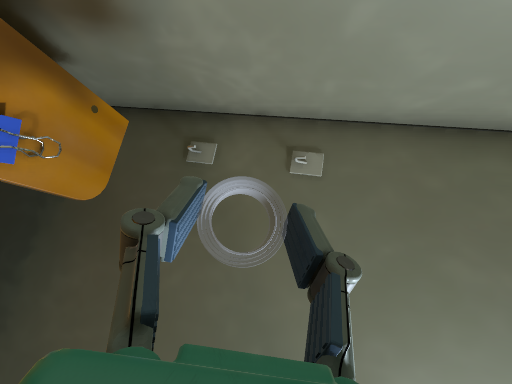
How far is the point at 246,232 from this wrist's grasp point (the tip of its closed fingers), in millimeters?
136

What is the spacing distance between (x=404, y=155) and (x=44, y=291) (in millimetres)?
448

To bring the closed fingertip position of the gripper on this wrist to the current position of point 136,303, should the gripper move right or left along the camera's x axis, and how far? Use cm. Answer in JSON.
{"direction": "left", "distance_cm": 2.4}

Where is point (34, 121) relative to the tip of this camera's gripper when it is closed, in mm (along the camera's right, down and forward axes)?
(-134, -58, 21)

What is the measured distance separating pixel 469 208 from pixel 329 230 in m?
0.14

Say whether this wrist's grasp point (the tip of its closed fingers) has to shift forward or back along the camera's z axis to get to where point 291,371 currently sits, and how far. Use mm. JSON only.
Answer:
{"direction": "back", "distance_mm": 81}

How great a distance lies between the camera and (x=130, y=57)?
235mm

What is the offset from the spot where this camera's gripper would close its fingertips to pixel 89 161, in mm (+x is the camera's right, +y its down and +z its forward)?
(-128, -38, 61)

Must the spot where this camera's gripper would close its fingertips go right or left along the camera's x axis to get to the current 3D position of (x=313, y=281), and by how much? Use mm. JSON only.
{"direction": "right", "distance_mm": 31}

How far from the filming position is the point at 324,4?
0.15 m

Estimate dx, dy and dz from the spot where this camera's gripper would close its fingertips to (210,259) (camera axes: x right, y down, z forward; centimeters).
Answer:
(-4.5, 6.1, 13.1)

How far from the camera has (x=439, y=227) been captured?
0.23 m

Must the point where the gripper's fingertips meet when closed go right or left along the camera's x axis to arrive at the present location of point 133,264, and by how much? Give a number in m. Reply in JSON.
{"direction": "left", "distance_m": 0.033}

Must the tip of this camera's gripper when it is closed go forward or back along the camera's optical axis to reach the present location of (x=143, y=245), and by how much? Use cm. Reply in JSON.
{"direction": "back", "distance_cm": 5.1}

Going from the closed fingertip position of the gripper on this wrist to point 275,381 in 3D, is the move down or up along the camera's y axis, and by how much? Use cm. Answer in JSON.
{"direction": "down", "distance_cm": 1.8}

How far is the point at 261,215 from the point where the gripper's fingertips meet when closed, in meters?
0.14

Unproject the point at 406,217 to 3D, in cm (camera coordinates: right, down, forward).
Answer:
(15.2, 2.6, 23.5)

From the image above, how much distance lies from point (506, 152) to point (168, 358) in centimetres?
40.2

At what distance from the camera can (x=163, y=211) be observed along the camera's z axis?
93 millimetres

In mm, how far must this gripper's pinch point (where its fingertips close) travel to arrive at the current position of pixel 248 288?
145
